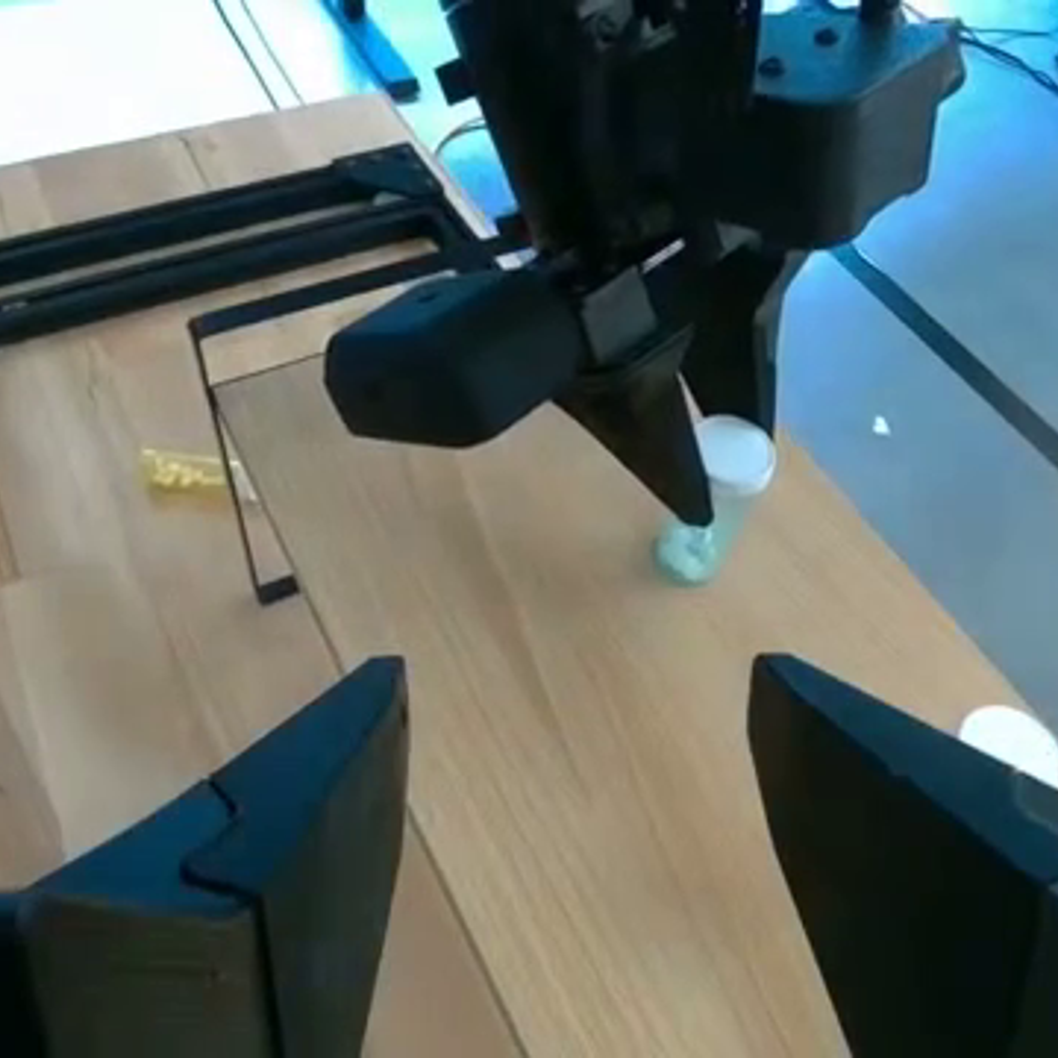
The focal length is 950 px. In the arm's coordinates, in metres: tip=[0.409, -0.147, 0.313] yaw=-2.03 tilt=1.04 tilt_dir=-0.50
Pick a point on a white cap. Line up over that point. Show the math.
White cap: at (736, 445)
Where the gripper would land: (496, 1030)
Offset right in the image ≈ 0.068 m
Offset up in the image ≈ 0.150 m
Image right, in the arm's axes = (cos(yaw), sin(yaw)) = (cos(-2.03), sin(-2.03)) = (-0.443, -0.896)
Image up, in the arm's axes = (-sin(yaw), cos(yaw)) = (0.896, -0.443)
Move = offset right × image right + offset up × image up = 0.068 × (-0.443, -0.896) + 0.150 × (0.896, -0.443) = (0.104, -0.127) m
New position = tip + move = (0.409, -0.147) + (0.104, -0.127) = (0.513, -0.274) m
Length of the move = √(0.104² + (-0.127)²) = 0.164 m
Already lined up (within 0.02 m)? 0.164 ≥ 0.02, so no
